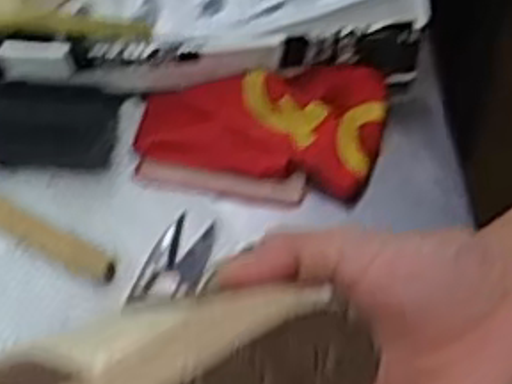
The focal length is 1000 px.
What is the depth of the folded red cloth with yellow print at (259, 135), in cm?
53.7
